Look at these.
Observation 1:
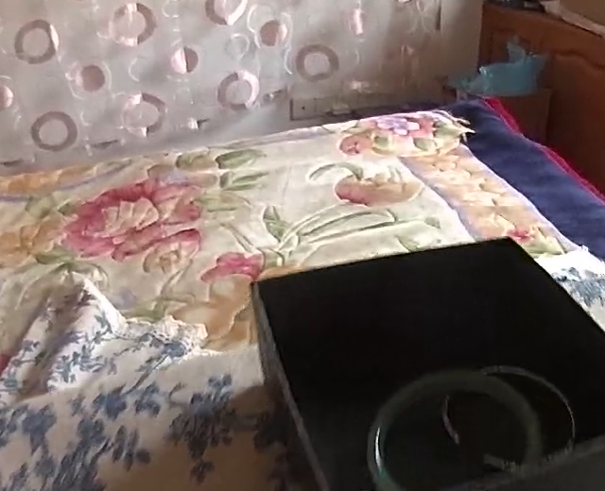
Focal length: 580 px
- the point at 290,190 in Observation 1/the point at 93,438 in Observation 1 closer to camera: The point at 93,438 in Observation 1
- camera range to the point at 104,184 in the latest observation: 121 cm
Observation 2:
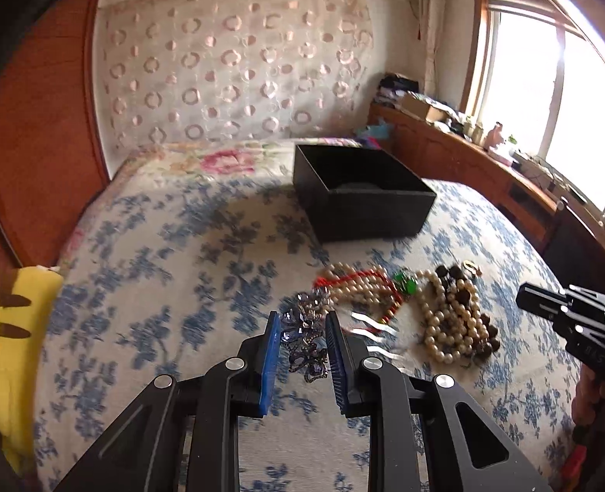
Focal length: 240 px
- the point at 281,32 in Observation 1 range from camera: 195 cm
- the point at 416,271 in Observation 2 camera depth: 21 cm
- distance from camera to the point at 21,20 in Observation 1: 165 cm
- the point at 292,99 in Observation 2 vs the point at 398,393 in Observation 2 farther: The point at 292,99 in Observation 2
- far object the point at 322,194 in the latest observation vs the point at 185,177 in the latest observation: The point at 185,177 in the latest observation
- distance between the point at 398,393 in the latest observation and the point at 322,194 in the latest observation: 17 cm
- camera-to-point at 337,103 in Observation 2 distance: 185 cm
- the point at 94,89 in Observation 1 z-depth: 185 cm
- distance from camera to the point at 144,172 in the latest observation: 87 cm
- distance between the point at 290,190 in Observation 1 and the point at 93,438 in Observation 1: 89 cm
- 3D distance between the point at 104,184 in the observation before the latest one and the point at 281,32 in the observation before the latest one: 101 cm
